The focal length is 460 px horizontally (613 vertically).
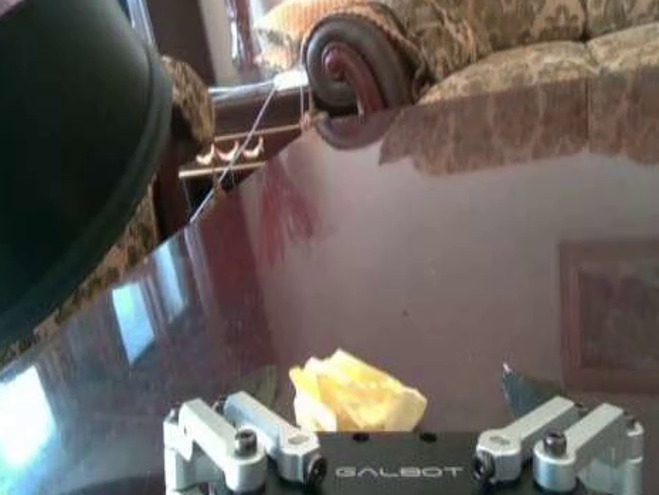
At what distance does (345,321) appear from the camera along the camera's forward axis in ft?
1.147

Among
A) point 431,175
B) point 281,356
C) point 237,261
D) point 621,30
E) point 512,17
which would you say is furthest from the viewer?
point 512,17

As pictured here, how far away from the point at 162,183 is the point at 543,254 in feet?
3.019

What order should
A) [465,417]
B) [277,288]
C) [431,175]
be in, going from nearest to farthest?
[465,417], [277,288], [431,175]

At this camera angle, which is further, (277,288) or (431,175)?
(431,175)

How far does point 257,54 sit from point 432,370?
224.9 centimetres

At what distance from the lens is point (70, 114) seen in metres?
0.274

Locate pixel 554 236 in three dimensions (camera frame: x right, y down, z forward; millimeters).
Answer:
(193, -7, 380)

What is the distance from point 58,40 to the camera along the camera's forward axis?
26.5 centimetres

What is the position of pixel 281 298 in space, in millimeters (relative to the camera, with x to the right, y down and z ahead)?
(-40, 33, 402)

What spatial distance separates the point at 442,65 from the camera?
1.402 meters

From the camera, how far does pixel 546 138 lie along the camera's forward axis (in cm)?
59.6

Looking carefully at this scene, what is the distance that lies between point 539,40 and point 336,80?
0.786 m

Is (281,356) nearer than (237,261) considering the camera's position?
Yes

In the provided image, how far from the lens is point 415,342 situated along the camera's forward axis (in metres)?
0.308

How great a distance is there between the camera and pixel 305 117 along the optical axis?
1.531 m

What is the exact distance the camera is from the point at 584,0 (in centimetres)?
154.9

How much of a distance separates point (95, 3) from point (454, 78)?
121.1 centimetres

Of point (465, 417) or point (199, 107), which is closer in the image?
point (465, 417)

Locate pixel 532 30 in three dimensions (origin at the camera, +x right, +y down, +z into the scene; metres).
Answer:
(0.745, -0.597, 1.623)

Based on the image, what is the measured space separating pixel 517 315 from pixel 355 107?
1211 millimetres

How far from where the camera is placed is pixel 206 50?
262.7 cm

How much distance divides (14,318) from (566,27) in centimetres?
176.9
